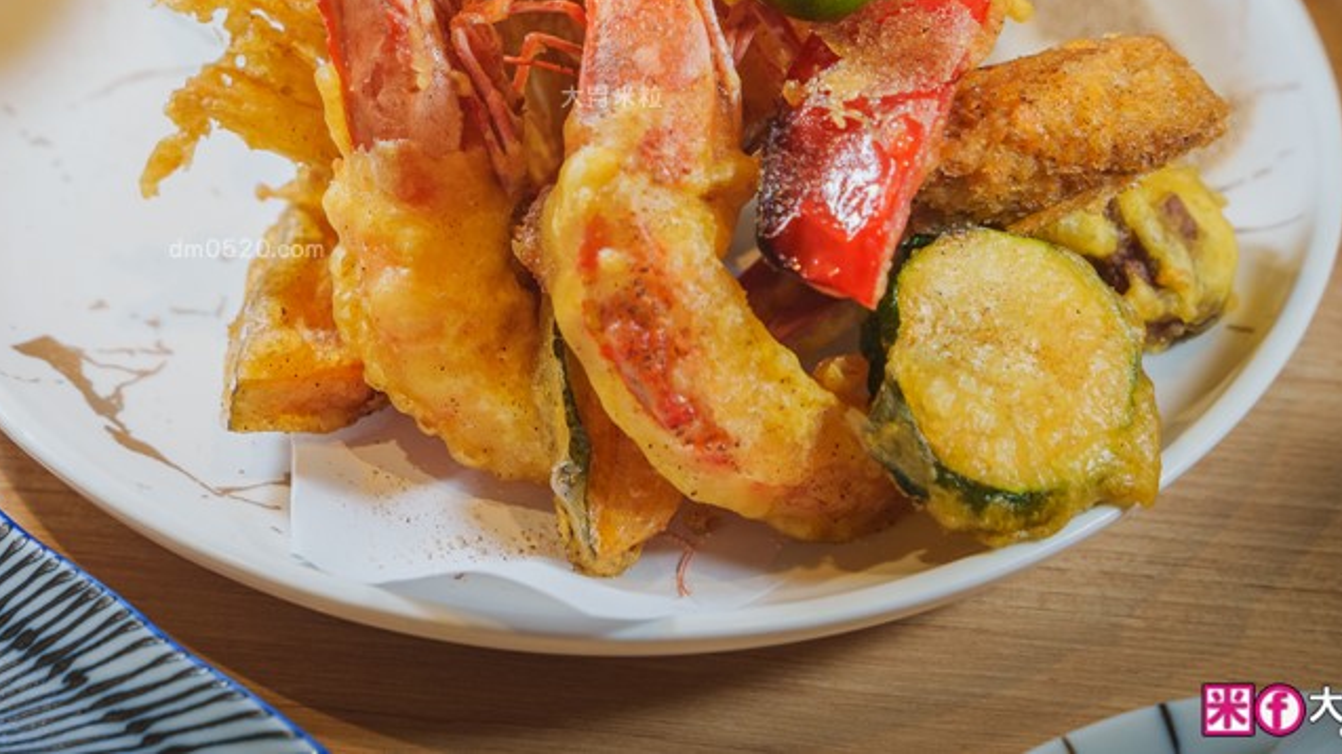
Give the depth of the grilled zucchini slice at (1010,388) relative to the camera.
0.410m
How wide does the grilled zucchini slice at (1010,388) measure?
0.048m
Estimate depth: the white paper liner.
0.431m
